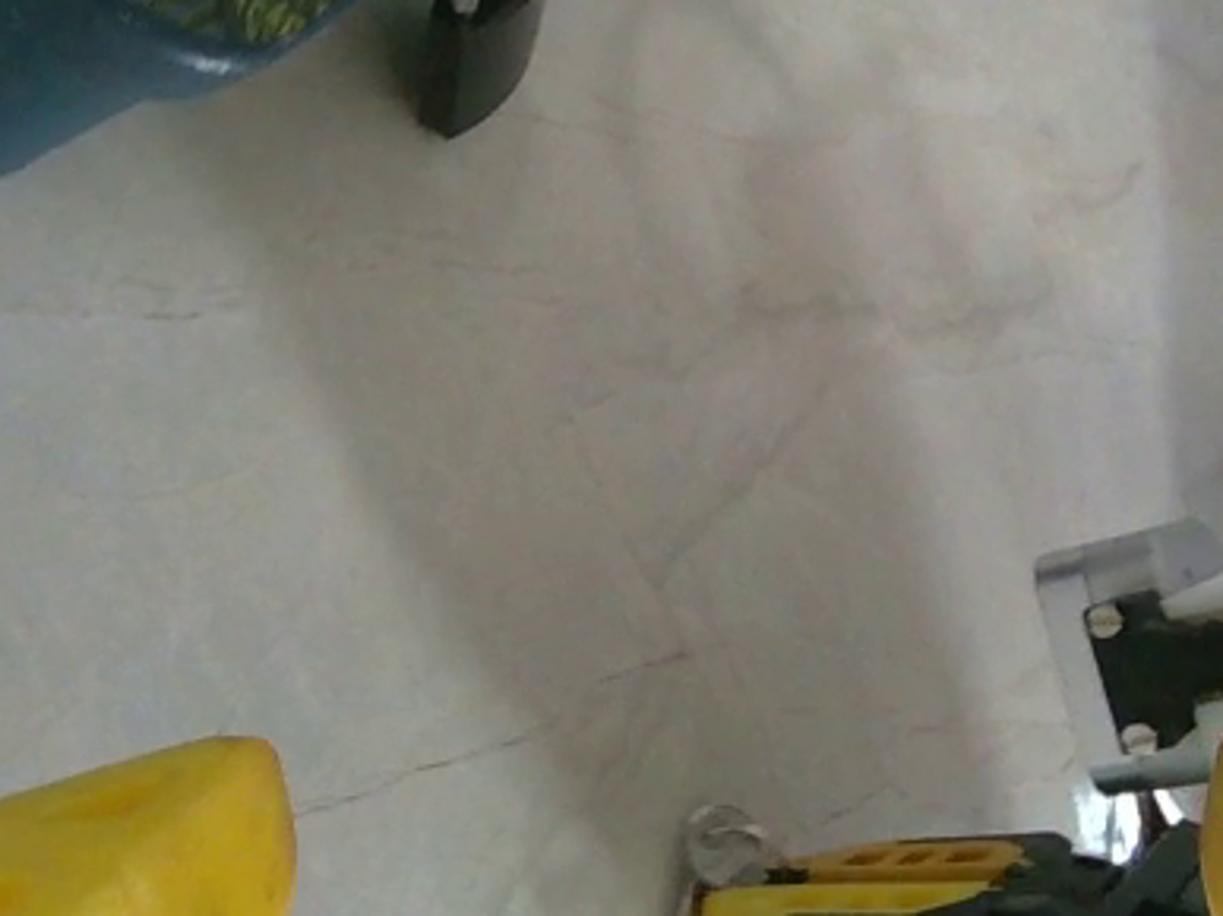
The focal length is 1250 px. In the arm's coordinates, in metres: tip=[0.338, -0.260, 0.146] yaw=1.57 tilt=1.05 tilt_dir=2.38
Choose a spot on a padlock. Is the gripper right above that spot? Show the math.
Padlock: at (481, 20)
Where the gripper would land: (49, 725)
Offset right in the image ≈ 0.043 m
Offset up in the image ≈ 0.111 m
Image right, in the arm's axes = (cos(yaw), sin(yaw)) = (cos(1.57), sin(1.57)) = (0.001, 1.000)
Image up, in the arm's axes = (-sin(yaw), cos(yaw)) = (-1.000, 0.001)
Move = offset right × image right + offset up × image up = 0.043 × (0.001, 1.000) + 0.111 × (-1.000, 0.001) = (-0.111, 0.043) m
Goal = tip + move = (0.338, -0.260) + (-0.111, 0.043) = (0.227, -0.217) m
Distance to move = √((-0.111)² + 0.043²) = 0.119 m
Lined up (within 0.02 m)? 0.119 ≥ 0.02, so no
